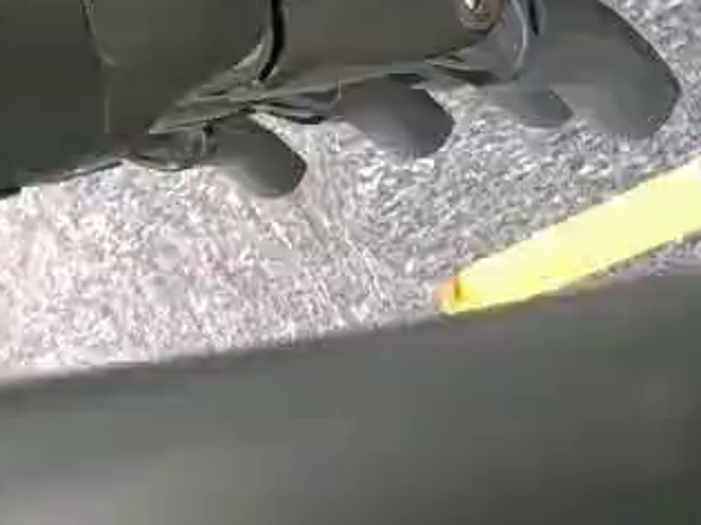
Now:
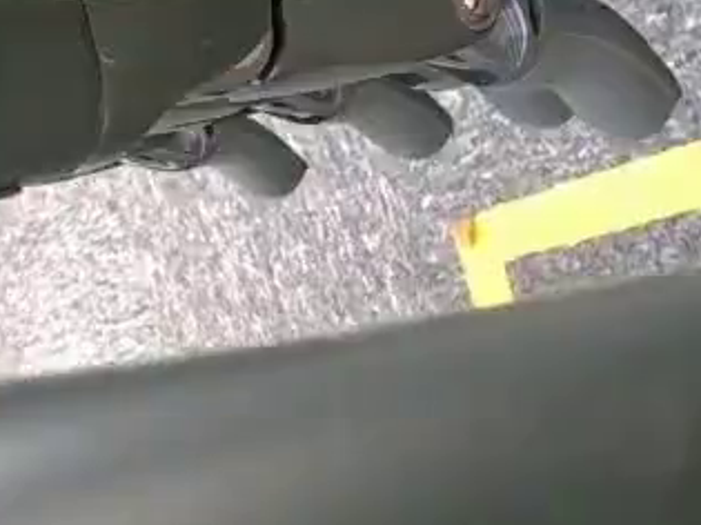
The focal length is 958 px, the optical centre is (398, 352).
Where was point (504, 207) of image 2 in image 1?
[485, 262]
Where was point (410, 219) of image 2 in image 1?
[396, 285]
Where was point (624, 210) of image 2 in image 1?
[601, 250]
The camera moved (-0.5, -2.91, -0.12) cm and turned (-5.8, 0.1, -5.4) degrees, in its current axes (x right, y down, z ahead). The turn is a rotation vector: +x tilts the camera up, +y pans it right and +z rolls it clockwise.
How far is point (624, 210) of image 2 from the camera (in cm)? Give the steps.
In image 1: (601, 250)
Lens distortion: small
Corrected for the turn = (601, 250) rotated by (5.8, -0.1, 5.4) degrees = (616, 171)
Shift in y = 171 - 210 = -39 px
Pixels from centre = 171 - 352 = -181 px
Depth = (focal length * move down - pixels from centre * move ahead) / shift = (958 * (-2.91) - (-181) * (-0.12)) / (-39) = (-2787.78 - 21.72) / (-39) = -2809.5 / (-39) = 72.0 cm
